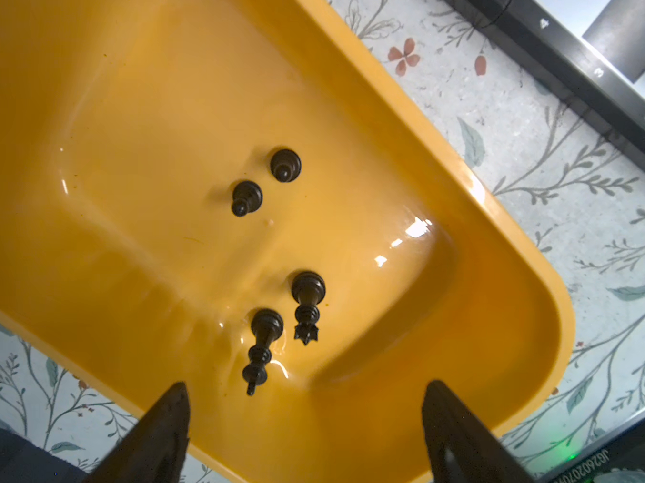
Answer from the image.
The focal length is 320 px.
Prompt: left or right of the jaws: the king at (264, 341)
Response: left

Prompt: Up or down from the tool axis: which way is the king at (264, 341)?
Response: down

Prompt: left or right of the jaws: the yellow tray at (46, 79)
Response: left

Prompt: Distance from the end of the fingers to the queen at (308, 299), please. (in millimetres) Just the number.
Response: 80

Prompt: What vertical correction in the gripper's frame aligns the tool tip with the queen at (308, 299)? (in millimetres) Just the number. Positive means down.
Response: 27

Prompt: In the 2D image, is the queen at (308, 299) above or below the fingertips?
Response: above

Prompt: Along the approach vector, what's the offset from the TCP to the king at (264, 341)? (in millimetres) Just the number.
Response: 72

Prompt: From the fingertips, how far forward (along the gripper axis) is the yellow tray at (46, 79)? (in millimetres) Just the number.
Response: 87

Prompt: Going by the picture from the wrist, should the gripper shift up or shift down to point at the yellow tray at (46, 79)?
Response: up

